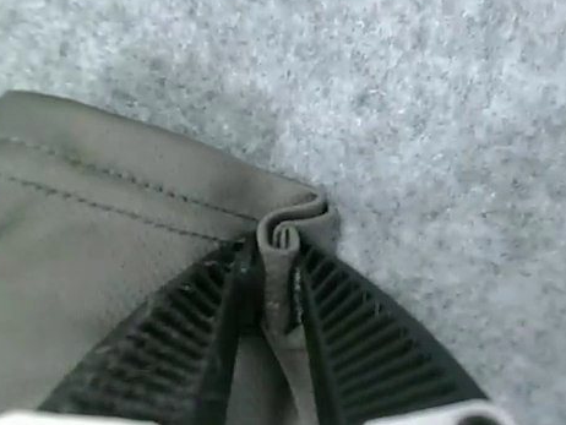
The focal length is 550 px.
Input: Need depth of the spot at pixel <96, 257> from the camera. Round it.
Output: Approximately 0.14 m.
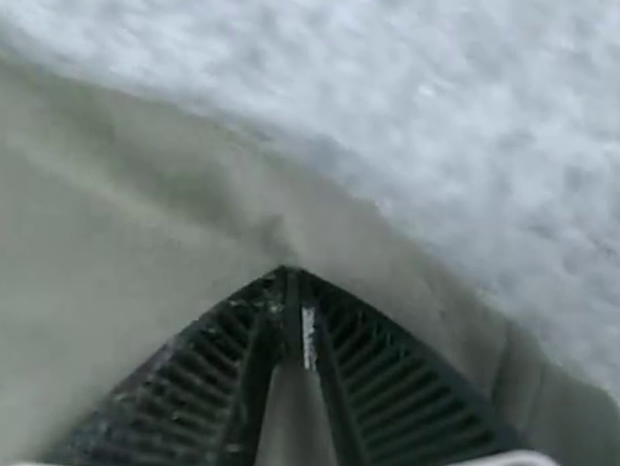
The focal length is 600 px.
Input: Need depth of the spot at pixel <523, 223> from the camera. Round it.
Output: Approximately 0.12 m.
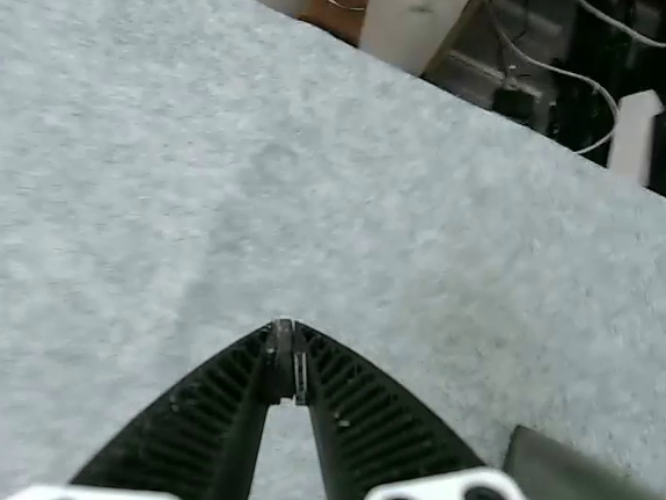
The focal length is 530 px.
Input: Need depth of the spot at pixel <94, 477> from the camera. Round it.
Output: Approximately 0.08 m.
